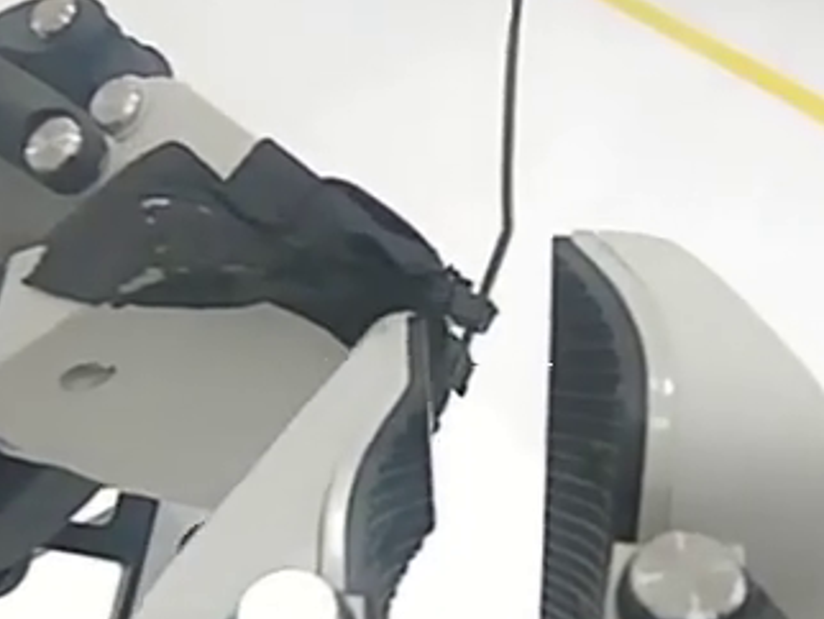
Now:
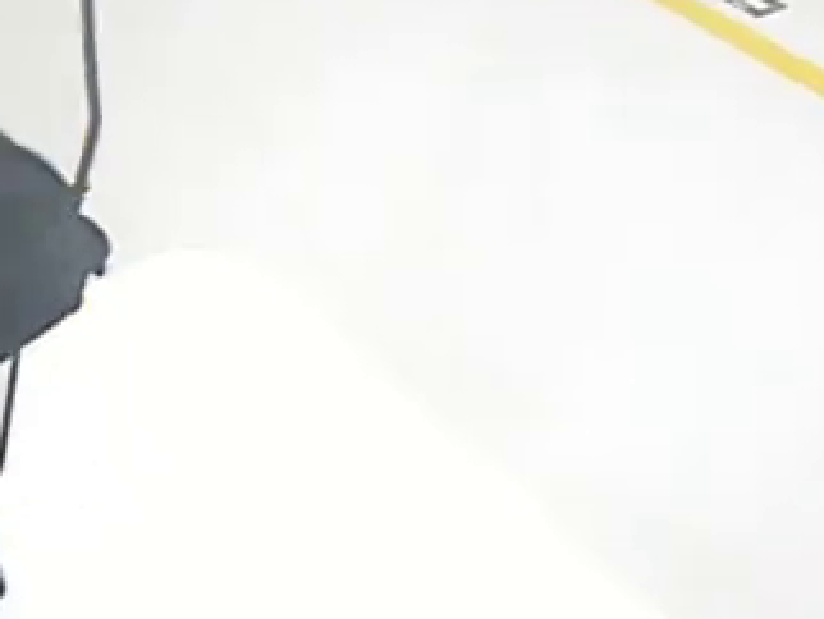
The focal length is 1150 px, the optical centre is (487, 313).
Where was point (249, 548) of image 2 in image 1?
out of view
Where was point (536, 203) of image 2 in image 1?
hidden
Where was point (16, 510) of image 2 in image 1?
out of view
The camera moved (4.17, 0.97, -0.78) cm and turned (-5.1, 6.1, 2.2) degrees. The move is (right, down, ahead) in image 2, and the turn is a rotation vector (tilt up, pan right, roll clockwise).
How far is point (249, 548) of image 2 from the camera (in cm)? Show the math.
Match in image 1: out of view, so can't triangulate
Depth by eye: about 49.6 cm
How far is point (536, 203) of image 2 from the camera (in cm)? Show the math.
Match in image 1: hidden, so can't triangulate
Depth by eye: about 190.5 cm
